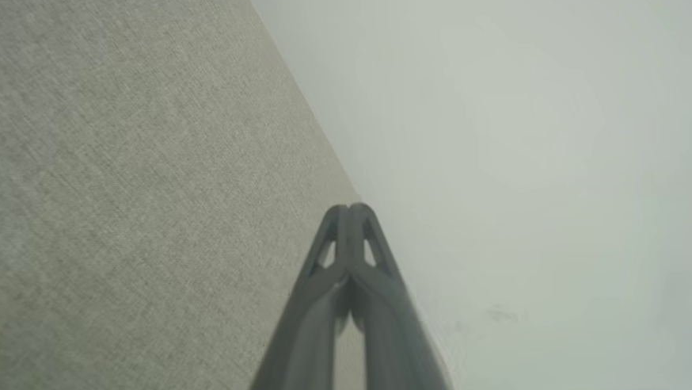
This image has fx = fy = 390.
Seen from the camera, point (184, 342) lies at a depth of eight inches.
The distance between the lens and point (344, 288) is three inches.
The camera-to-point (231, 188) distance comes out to ten inches.
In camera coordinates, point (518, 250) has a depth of thirty inches.
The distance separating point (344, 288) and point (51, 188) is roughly five inches.
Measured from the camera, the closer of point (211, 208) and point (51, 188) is point (51, 188).
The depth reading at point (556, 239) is twenty-nine inches.
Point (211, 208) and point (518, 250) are twenty-seven inches apart.
